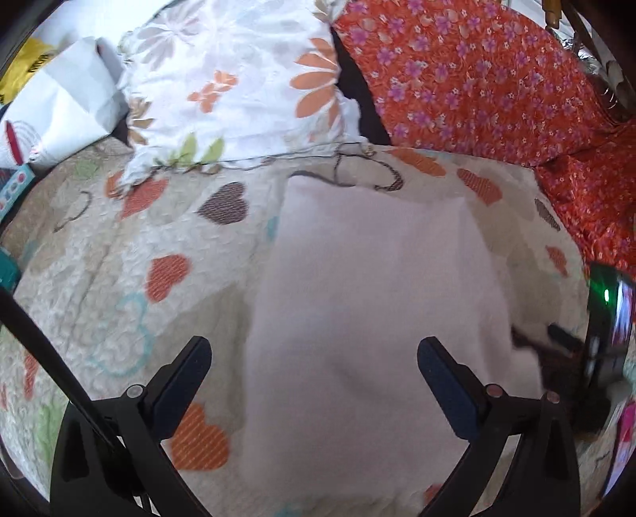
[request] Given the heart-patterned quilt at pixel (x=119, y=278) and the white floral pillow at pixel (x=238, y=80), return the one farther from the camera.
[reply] That would be the white floral pillow.
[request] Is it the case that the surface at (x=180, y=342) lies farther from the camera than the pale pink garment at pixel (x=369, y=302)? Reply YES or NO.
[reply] YES
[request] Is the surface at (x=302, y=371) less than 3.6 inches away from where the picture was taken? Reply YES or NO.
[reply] NO
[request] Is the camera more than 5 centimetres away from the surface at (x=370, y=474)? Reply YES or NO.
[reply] YES
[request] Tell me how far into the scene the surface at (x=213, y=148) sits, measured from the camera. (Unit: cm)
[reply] Estimated at 32 centimetres.
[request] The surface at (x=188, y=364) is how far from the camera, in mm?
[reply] 84 millimetres from the camera.
